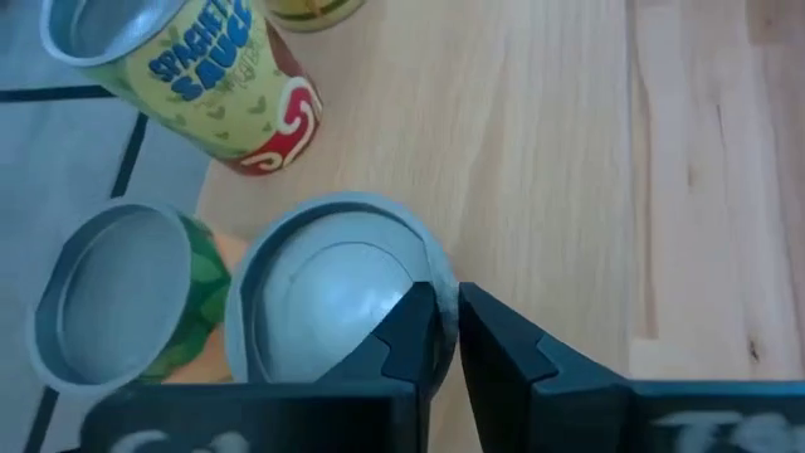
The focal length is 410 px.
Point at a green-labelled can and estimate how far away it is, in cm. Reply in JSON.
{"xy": [118, 296], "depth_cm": 13.8}
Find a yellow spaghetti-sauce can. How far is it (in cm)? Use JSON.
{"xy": [214, 74], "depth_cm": 13.6}
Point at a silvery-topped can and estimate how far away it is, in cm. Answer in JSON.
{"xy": [330, 300], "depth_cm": 11.2}
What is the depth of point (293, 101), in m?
0.171
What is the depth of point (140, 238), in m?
0.141
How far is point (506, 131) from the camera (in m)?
0.167
